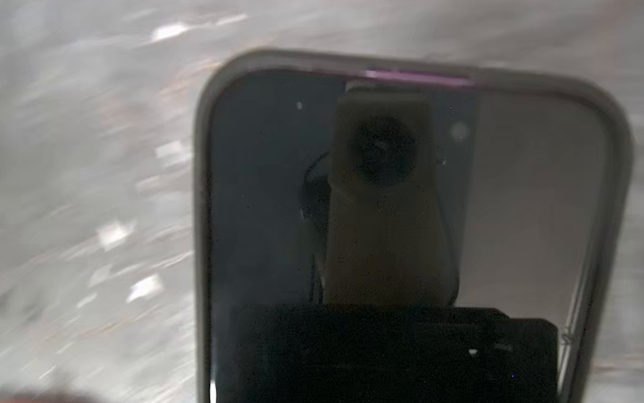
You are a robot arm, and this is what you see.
Depth to point x=72, y=357, please. [cm] Write numbers in words.
nineteen centimetres

Estimate how far from the lens point x=25, y=196 is. [cm] Write numbers in words.
twenty centimetres

Please compute the straight-line distance between point x=130, y=97 and point x=72, y=357. [cm] Write numbers in words.
eleven centimetres

What's the distance to point x=72, y=191 from the camera position in cm? Write numbers in words.
nineteen centimetres

Which is the more faraway one, point x=33, y=315 or point x=589, y=34?
point x=33, y=315

Which one's nearer, point x=354, y=22 or point x=130, y=97?
point x=354, y=22

How far are point x=33, y=315 and point x=72, y=191 from each other in cm? Write numbers in words.
six centimetres

How far apart, point to point, are point x=25, y=196 and point x=589, y=34 in cm? Write numbers in words.
twenty-two centimetres

